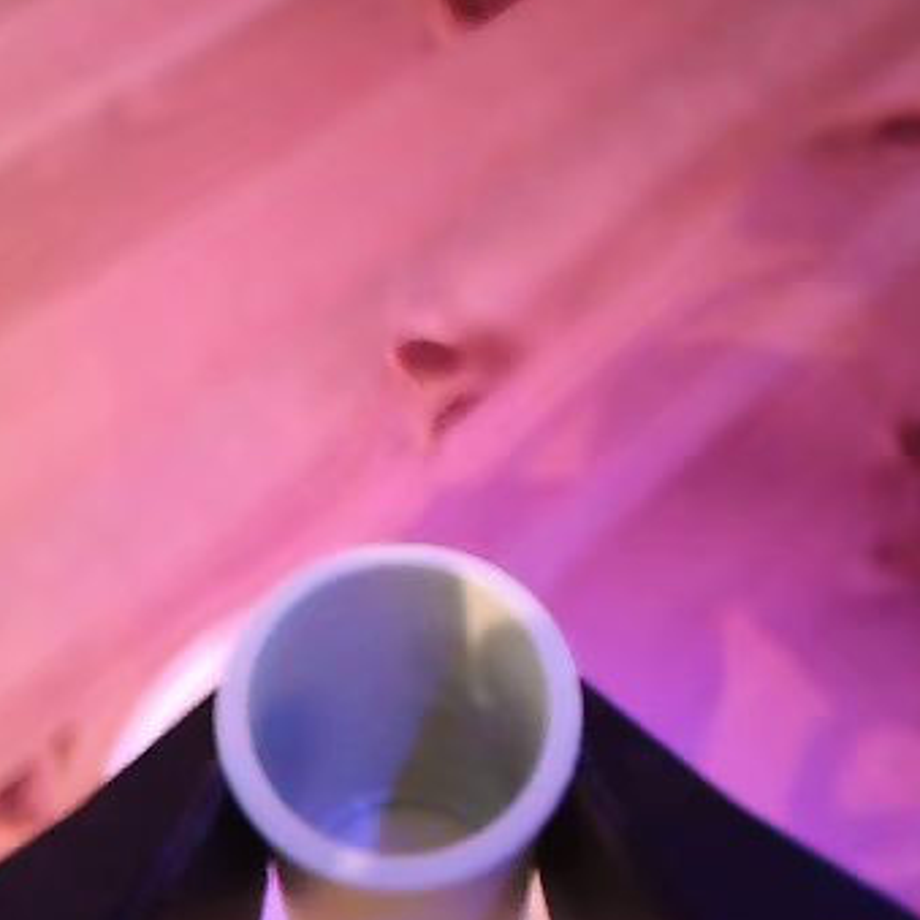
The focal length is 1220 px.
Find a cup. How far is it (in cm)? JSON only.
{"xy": [400, 698], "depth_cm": 12.1}
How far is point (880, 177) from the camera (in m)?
0.347
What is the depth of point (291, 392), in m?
0.307
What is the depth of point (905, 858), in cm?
26.4
